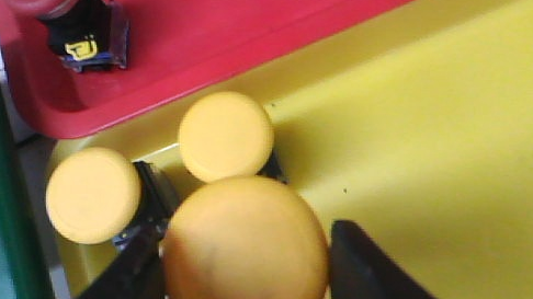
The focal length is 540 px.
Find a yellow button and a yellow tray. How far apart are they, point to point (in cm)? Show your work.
Yellow button: pixel (93, 192), depth ≈ 21.2 cm
Yellow tray: pixel (437, 124), depth ≈ 27.2 cm
Difference in the image plane ≈ 15.8 cm
Depth difference = 27.2 - 21.2 = 6.0 cm
Distance = sqrt(difference in the image plane^2 + depth difference^2) = sqrt(15.8^2 + 6.0^2) = 16.9 cm
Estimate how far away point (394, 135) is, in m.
0.27
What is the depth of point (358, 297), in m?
0.09
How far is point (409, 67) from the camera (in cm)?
28.2
